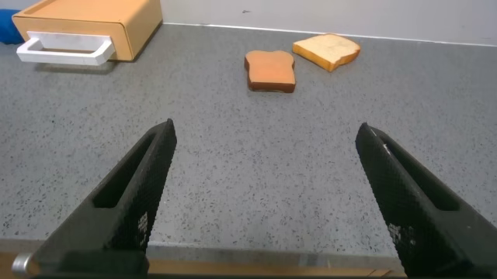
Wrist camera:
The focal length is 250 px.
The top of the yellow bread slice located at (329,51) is 20 mm above the work surface.
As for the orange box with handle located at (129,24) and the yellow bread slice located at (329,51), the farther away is the yellow bread slice.
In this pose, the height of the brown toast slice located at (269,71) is 23 mm.
